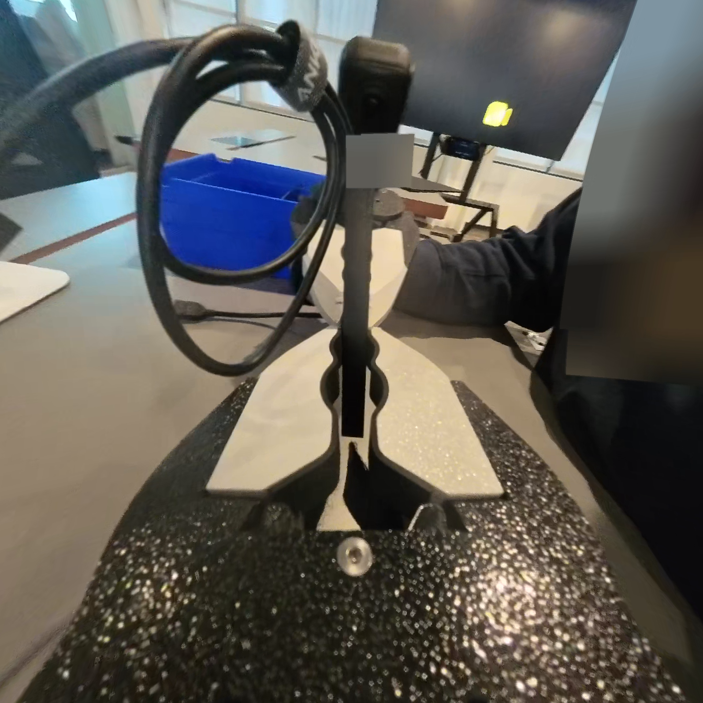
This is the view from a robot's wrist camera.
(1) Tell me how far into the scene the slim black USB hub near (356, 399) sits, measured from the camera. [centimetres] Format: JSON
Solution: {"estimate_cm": 12.7}
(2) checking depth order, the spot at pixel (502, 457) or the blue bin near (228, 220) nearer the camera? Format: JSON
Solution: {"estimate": "spot at pixel (502, 457)"}
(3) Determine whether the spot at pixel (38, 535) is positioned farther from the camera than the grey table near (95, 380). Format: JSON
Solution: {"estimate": false}
